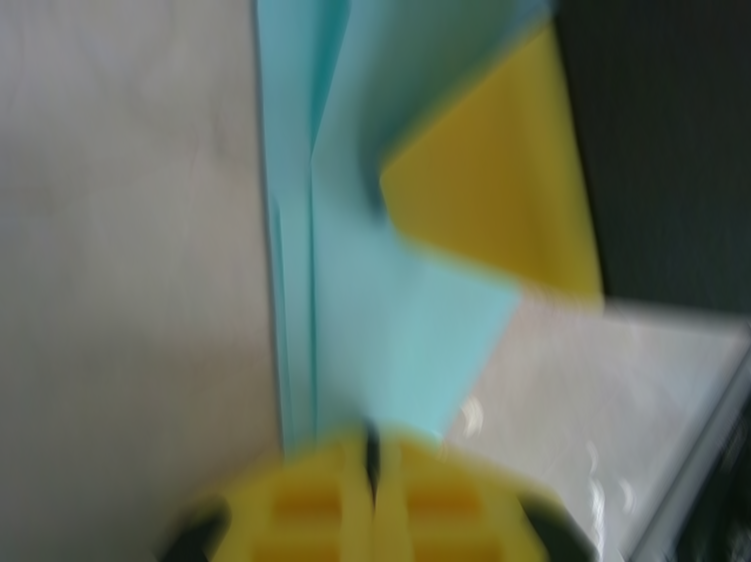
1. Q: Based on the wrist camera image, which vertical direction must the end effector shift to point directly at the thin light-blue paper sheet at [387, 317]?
Up.
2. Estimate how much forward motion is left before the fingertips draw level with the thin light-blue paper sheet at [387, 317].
Around 0.014 meters.
